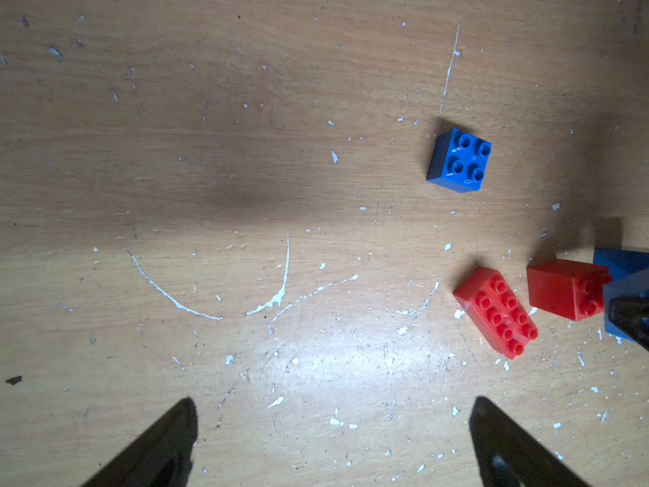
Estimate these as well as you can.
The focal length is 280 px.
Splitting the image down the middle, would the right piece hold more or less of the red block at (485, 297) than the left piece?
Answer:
More
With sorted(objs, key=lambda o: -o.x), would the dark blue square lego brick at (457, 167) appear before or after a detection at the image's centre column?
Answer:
Before
